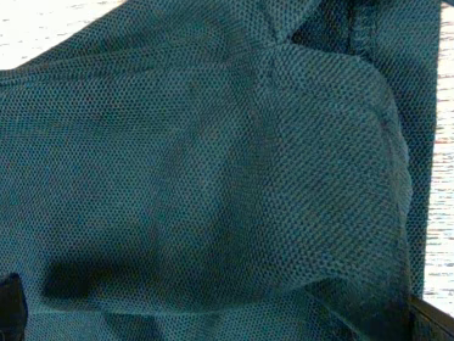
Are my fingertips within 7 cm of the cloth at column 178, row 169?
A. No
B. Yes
B
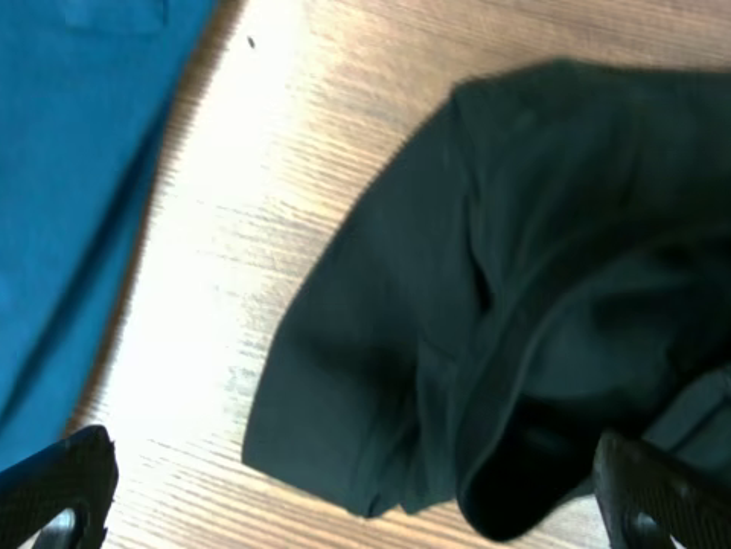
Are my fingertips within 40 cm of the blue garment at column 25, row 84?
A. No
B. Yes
B
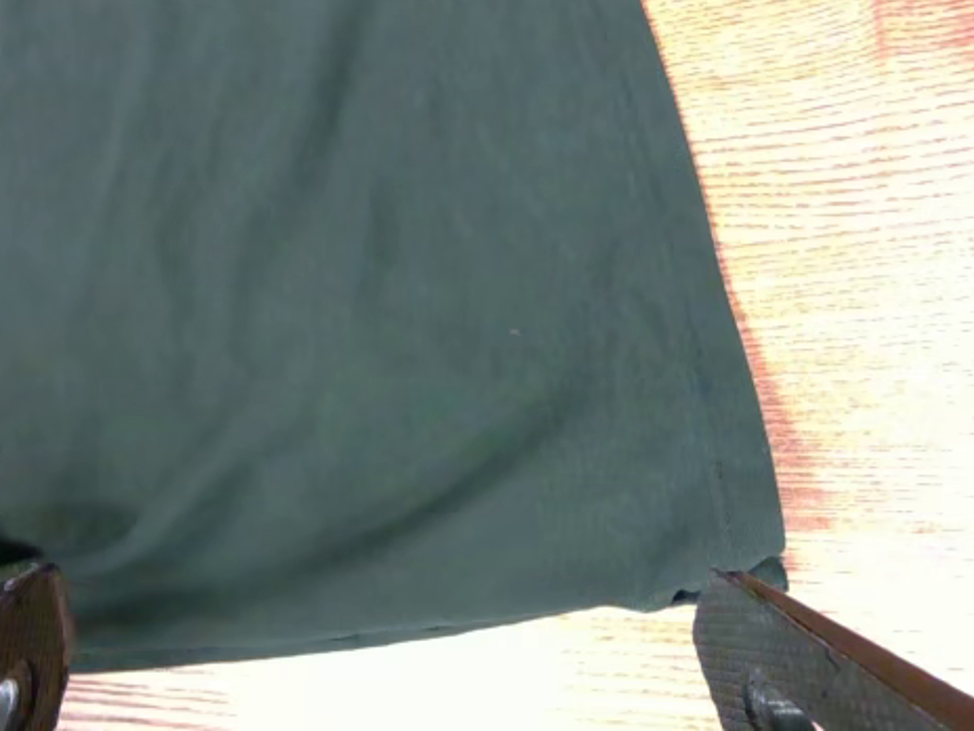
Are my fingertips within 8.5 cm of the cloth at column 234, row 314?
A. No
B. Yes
A
